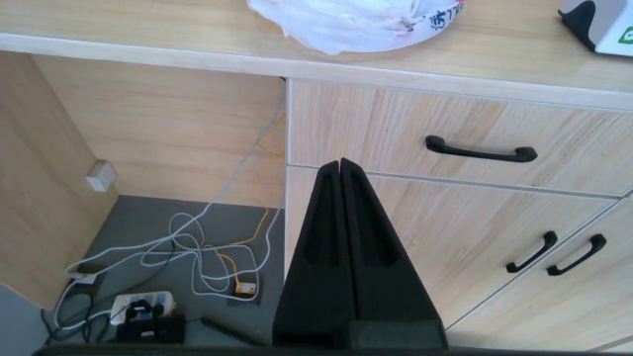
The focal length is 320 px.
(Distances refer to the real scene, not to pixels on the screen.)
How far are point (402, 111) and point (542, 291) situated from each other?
0.553 meters

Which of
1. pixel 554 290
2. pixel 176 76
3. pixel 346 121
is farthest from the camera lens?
pixel 176 76

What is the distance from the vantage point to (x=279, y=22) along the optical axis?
310 millimetres

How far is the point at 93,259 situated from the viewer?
3.606 ft

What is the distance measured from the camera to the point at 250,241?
1.192 metres

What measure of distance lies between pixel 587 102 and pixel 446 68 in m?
0.138

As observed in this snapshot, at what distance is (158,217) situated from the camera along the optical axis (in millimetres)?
1213

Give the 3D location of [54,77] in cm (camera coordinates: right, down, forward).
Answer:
(-71.0, -29.1, 88.0)

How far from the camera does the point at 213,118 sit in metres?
0.956

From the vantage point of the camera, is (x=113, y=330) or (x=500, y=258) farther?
(x=113, y=330)

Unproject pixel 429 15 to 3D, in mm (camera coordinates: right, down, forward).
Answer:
(110, -165, 317)

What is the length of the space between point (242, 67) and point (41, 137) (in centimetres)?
90.5

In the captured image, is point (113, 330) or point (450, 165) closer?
point (450, 165)

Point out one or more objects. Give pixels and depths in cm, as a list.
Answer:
- power strip [121, 310]: 98.9 cm

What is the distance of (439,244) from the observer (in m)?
0.530

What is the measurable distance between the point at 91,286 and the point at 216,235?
16.21 inches

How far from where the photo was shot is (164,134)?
101.5 cm

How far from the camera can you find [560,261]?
1.803 feet
